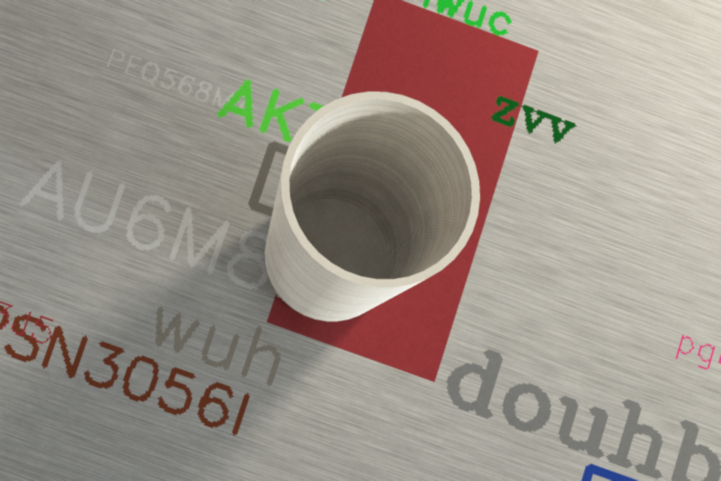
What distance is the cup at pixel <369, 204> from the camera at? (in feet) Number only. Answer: 4.1
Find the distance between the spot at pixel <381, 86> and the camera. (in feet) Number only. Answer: 4.2
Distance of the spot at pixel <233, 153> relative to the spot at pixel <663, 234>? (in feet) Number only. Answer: 0.6
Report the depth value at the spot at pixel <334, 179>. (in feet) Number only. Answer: 4.1
